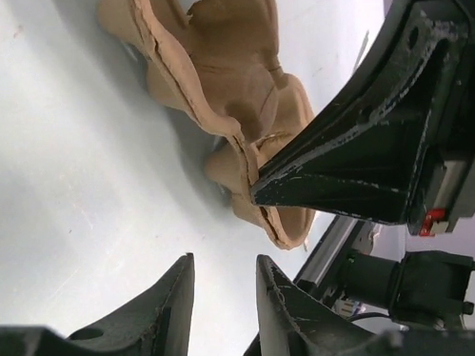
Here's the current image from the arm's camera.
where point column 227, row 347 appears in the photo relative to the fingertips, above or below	Below.
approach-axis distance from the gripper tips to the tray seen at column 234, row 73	0.117m.
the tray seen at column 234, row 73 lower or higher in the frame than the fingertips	Higher.
